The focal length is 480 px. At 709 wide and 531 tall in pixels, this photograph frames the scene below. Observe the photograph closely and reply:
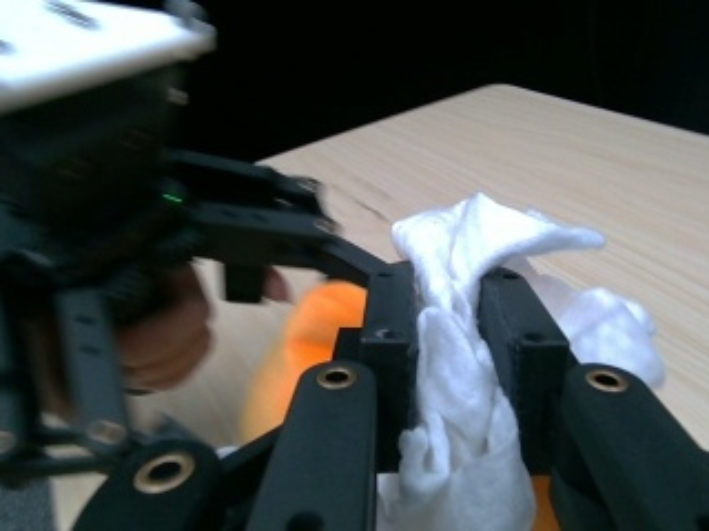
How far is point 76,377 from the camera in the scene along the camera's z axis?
12.5cm

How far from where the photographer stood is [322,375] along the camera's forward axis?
7.0 centimetres

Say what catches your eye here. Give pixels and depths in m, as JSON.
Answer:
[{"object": "crumpled white wipe", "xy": [457, 275], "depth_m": 0.095}]

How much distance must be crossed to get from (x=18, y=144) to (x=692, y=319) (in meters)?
0.32

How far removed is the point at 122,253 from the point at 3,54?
2.34 inches

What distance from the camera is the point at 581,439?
57mm

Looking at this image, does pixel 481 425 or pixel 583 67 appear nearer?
pixel 481 425

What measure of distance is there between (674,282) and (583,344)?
0.860 ft

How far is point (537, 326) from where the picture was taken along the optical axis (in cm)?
7.5

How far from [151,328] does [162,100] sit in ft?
0.28

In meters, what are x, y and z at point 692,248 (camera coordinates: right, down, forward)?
(0.237, -0.012, 0.318)

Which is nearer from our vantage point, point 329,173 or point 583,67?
point 329,173

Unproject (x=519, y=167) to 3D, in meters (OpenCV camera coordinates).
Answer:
(0.160, -0.095, 0.453)

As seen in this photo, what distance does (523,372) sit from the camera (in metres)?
0.07

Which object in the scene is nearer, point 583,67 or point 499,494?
point 499,494

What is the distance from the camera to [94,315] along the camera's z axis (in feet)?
0.46

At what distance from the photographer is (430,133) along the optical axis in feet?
1.80

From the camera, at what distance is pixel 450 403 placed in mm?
78
